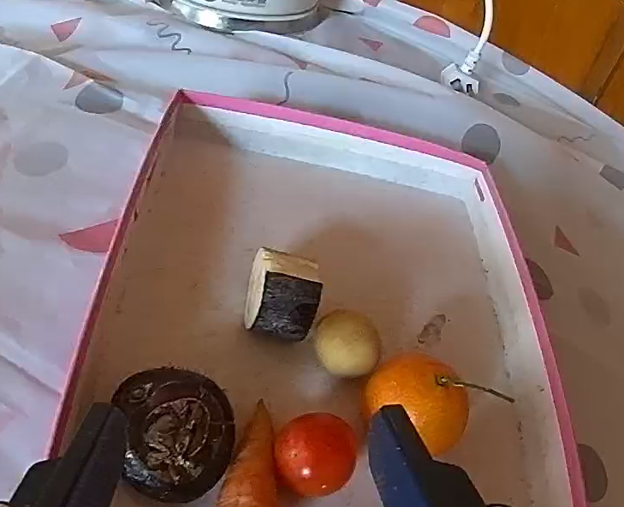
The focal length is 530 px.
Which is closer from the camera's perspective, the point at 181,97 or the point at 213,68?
the point at 181,97

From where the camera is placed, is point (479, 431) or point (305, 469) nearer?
point (305, 469)

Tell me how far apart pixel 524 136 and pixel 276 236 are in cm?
22.7

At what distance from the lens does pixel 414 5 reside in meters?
0.500

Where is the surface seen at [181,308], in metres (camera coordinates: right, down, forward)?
(-0.053, 0.023, 0.210)

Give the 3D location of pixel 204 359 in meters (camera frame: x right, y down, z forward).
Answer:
(-0.041, 0.041, 0.197)

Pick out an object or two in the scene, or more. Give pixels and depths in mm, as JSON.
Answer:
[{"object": "carrot", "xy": [250, 492], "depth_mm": 149}, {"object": "dark cut chunk", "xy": [284, 293], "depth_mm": 192}, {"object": "tomato", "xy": [316, 454], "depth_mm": 159}, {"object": "pink-rimmed tray", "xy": [524, 278], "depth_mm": 245}, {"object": "dark round root", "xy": [175, 432], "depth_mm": 151}]

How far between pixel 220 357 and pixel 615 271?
11.68 inches

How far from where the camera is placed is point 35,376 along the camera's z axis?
0.172 meters

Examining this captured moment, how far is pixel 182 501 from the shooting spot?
15.0cm

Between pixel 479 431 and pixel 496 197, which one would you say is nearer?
pixel 479 431

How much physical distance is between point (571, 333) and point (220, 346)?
0.201 m

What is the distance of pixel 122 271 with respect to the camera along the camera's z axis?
0.202 metres

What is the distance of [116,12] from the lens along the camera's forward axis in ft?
1.249

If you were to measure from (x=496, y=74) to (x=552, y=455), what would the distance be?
399 mm

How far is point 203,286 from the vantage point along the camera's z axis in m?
0.221

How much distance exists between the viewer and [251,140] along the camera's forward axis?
0.290 meters

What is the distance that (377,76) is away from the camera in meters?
0.372
